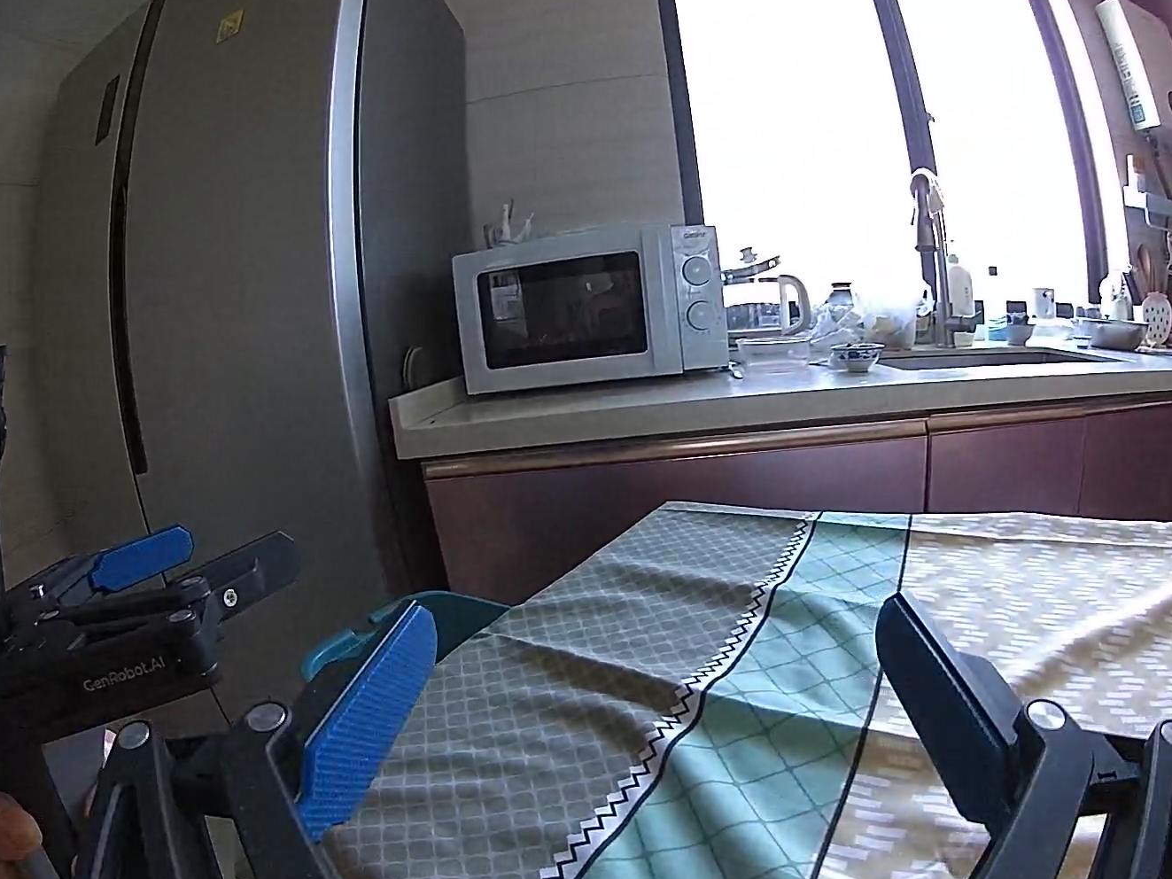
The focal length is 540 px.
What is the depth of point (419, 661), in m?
0.097
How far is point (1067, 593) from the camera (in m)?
0.282
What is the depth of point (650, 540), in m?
0.472
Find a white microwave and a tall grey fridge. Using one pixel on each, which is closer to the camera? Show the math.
White microwave: pixel (622, 301), depth ≈ 84.4 cm
Tall grey fridge: pixel (252, 229), depth ≈ 54.6 cm
Comparison: 54.6 < 84.4
Closer: tall grey fridge
